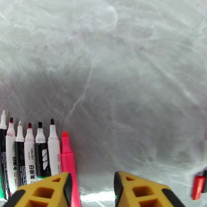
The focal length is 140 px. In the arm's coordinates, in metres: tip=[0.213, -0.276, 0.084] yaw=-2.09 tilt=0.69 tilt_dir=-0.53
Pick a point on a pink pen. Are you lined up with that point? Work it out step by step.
Pink pen: at (68, 156)
Going straight down, the gripper lands at: (95, 160)
Offset right in the picture ≈ -0.032 m
Offset up in the picture ≈ 0.006 m
Picture right, in the arm's axes = (cos(yaw), sin(yaw)) = (cos(-2.09), sin(-2.09)) = (-0.496, -0.868)
Picture up, in the arm's axes = (-sin(yaw), cos(yaw)) = (0.868, -0.496)
Move = offset right · picture right + offset up · picture up = -0.032 · (-0.496, -0.868) + 0.006 · (0.868, -0.496) = (0.021, 0.025) m
Goal = tip + move = (0.213, -0.276) + (0.021, 0.025) = (0.234, -0.251) m
Distance to move = √(0.021² + 0.025²) = 0.033 m
Lined up (within 0.02 m)? 0.033 ≥ 0.02, so no
